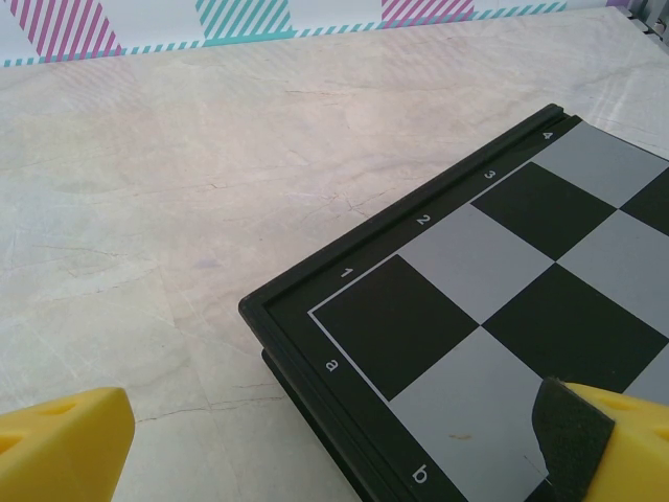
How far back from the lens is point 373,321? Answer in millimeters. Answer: I'd estimate 138 millimeters.
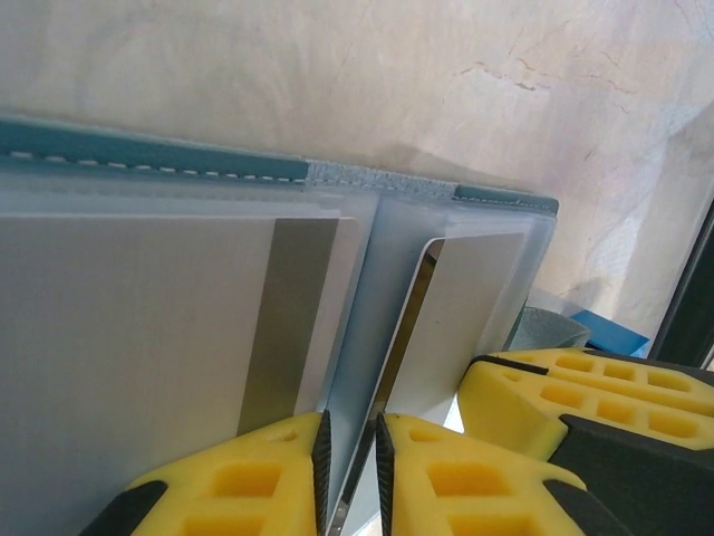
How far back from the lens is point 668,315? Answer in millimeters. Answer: I'd estimate 421 millimeters.
